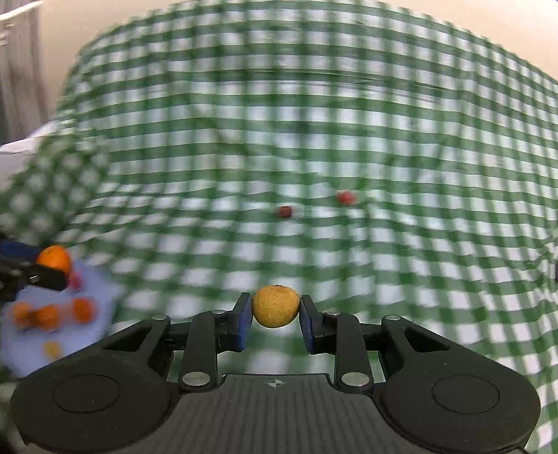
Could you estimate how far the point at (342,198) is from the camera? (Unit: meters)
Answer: ~0.497 meters
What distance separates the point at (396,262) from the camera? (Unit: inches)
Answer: ~14.9 inches
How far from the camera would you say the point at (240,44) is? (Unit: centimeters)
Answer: ~47.6 centimeters
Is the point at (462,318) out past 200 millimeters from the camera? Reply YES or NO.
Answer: YES
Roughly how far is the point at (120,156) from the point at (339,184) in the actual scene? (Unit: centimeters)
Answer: ~50.9 centimeters
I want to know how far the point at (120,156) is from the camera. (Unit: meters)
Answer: ~0.555 meters
